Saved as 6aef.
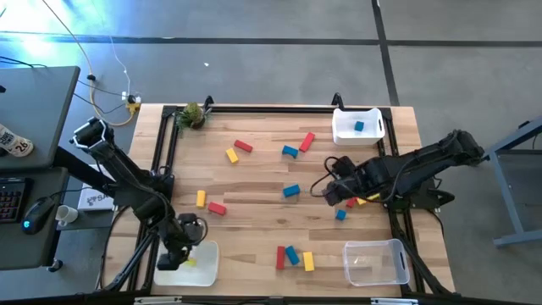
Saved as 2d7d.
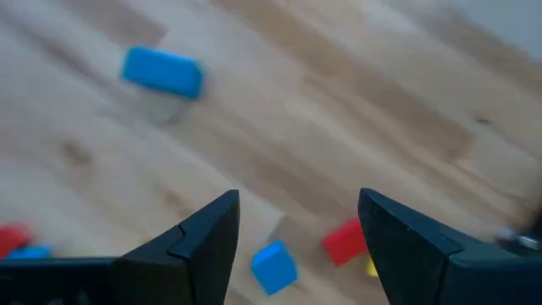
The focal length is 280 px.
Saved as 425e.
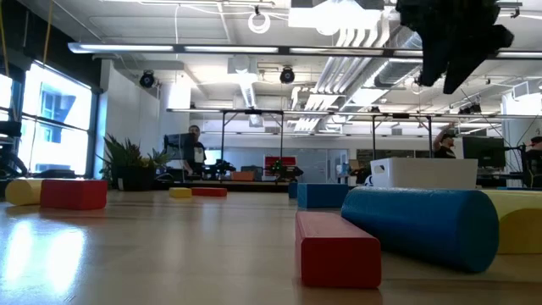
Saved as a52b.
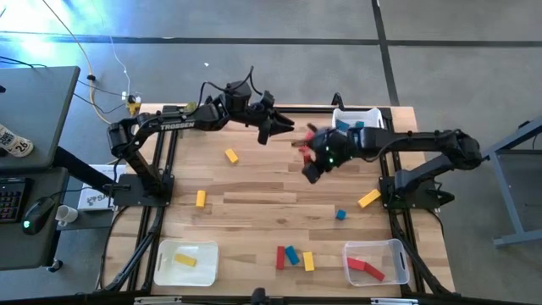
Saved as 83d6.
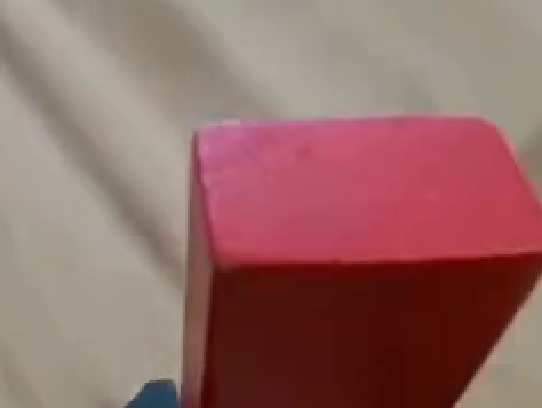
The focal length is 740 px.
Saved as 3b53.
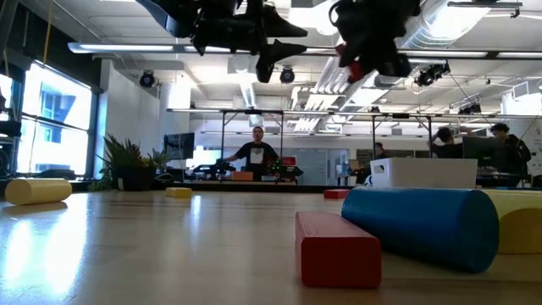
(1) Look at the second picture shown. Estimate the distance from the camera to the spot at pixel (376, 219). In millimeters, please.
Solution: ~90 millimetres
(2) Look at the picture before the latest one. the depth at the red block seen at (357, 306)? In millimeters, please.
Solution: ~57 millimetres
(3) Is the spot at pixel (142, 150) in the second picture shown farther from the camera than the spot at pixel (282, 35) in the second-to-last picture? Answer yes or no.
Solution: no
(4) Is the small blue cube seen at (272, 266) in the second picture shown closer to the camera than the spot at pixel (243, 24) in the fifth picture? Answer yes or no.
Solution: yes
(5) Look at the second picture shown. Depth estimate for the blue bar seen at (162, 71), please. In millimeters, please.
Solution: ~240 millimetres
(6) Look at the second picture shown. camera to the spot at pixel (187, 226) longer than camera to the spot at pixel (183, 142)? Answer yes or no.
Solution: no
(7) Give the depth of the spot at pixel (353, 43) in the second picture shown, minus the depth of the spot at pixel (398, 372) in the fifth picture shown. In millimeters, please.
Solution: 208 millimetres
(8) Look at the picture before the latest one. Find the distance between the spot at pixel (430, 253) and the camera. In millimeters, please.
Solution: ~55 millimetres
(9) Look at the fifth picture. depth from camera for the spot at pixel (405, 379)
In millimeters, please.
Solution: ~66 millimetres
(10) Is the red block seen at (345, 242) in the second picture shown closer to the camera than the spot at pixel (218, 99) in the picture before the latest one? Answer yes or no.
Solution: yes
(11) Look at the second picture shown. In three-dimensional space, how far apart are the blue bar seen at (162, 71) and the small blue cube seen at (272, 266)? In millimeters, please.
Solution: ~195 millimetres
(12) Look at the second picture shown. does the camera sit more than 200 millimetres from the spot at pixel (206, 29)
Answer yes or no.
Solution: yes
